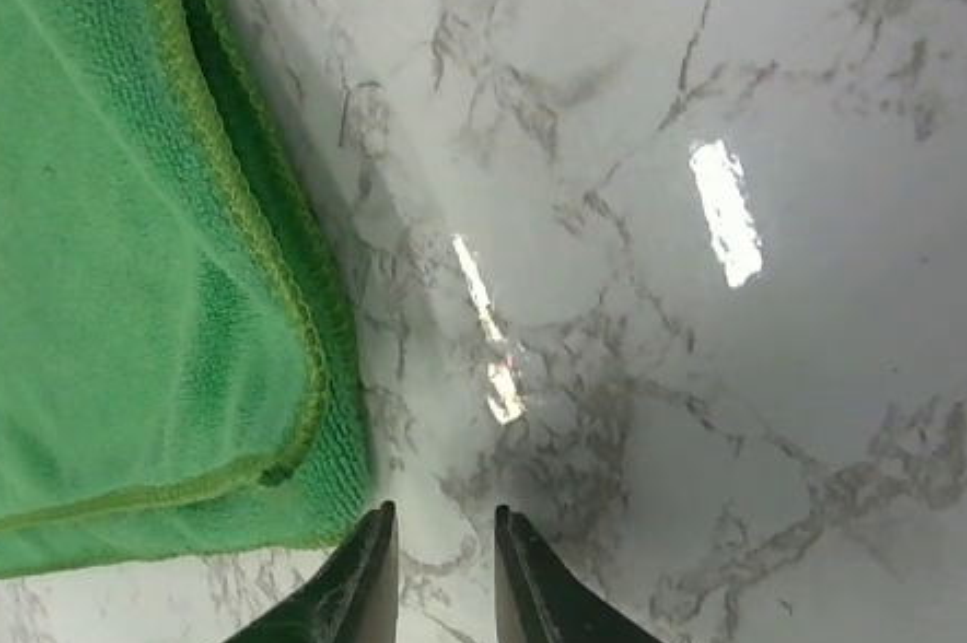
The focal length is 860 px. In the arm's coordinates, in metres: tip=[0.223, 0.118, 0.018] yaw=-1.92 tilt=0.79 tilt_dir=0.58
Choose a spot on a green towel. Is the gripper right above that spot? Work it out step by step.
Green towel: pixel (33, 202)
Going straight down, the gripper lands at: (477, 508)
Error right in the image ≈ -0.121 m
Error up in the image ≈ 0.043 m
Image right, in the arm's axes = (cos(yaw), sin(yaw)) = (cos(-1.92), sin(-1.92)) = (-0.342, -0.940)
Image up, in the arm's axes = (-sin(yaw), cos(yaw)) = (0.940, -0.342)
Move = error right * image right + error up * image up = -0.121 * (-0.342, -0.940) + 0.043 * (0.940, -0.342) = (0.082, 0.099) m
New position = tip + move = (0.223, 0.118) + (0.082, 0.099) = (0.305, 0.217) m
Distance to move = sqrt(0.082^2 + 0.099^2) = 0.129 m
Lined up (within 0.02 m)? 0.129 >= 0.02, so no
